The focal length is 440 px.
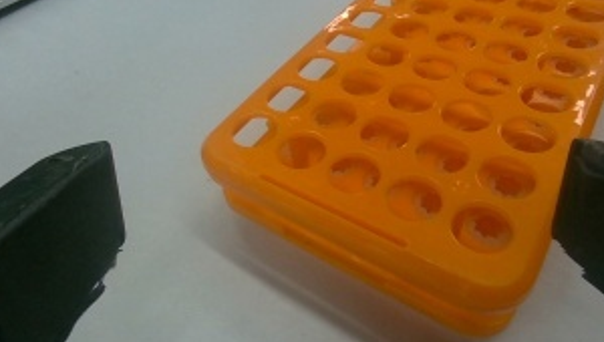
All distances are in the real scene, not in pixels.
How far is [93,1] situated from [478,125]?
35.4cm

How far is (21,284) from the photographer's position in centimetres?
6.2

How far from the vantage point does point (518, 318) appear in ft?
0.526

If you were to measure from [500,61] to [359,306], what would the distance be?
0.119 m

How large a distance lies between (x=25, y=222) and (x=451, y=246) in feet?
0.355

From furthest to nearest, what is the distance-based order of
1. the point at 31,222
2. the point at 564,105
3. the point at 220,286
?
the point at 220,286
the point at 564,105
the point at 31,222

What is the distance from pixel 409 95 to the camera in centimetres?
17.7

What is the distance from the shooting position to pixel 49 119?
274mm

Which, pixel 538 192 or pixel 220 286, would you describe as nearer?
pixel 538 192

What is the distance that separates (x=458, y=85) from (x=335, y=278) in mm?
93

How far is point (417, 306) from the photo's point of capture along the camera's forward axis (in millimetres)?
153

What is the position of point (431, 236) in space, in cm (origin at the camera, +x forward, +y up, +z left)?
(13.3, -2.0, -3.9)

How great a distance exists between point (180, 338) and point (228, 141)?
0.258 ft

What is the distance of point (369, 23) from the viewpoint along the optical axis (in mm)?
222

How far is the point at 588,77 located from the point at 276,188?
12.9 cm

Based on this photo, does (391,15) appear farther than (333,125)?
Yes

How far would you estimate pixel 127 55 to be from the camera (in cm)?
31.2

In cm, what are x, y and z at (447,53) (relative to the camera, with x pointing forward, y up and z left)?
(18.9, 5.1, -6.4)

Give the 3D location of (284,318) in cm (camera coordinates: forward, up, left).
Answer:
(17.1, -5.7, 0.6)

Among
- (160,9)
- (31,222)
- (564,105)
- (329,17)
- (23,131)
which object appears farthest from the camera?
(160,9)

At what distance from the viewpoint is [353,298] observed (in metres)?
0.173

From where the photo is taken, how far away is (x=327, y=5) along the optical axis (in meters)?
0.325

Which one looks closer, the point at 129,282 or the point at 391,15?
the point at 129,282
